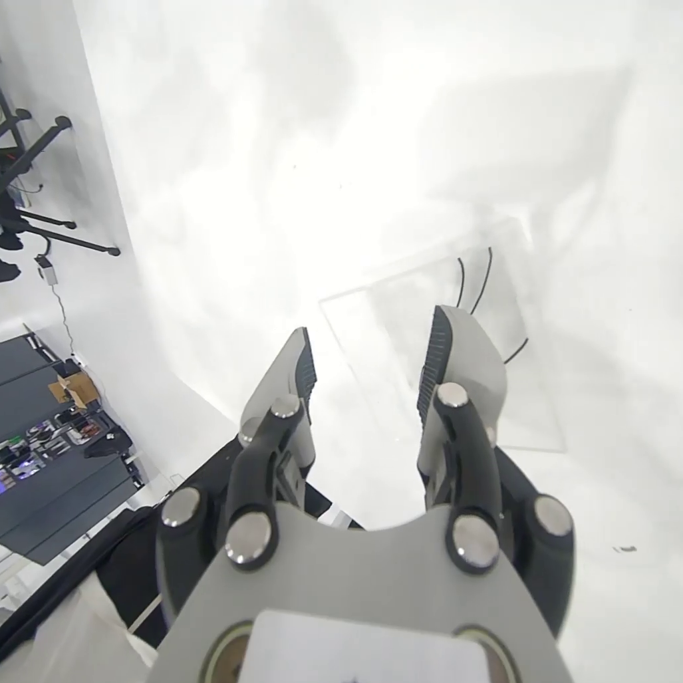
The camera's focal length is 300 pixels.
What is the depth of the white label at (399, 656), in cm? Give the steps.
Real span ≈ 3.8 cm
Opposite edges: (245, 656), (485, 656)
Span in pixels = 485 − 245 = 240 px
Depth = focal length × real span / span in pixels = 300 × 3.8 / 240 = 4.8 cm
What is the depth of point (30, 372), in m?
3.337
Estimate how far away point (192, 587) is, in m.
0.060
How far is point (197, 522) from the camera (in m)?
0.066
